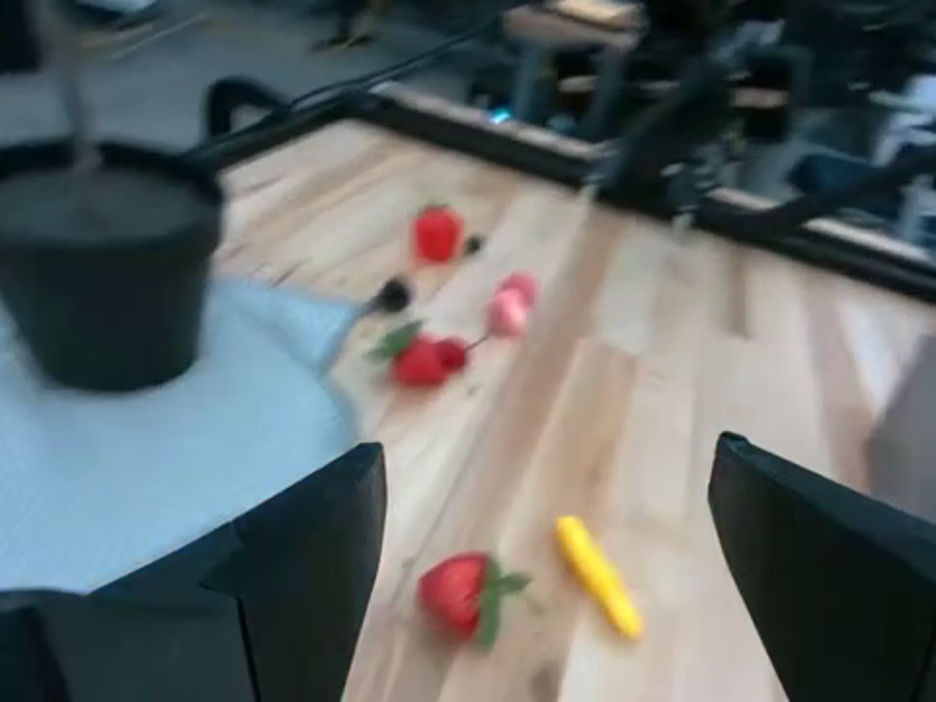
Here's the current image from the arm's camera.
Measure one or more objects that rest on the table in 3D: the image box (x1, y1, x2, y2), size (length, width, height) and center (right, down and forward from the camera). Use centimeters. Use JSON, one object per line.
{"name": "red strawberry", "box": [417, 552, 530, 649], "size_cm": [4.9, 2.9, 2.9], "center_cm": [0.6, 10.5, 26.1]}

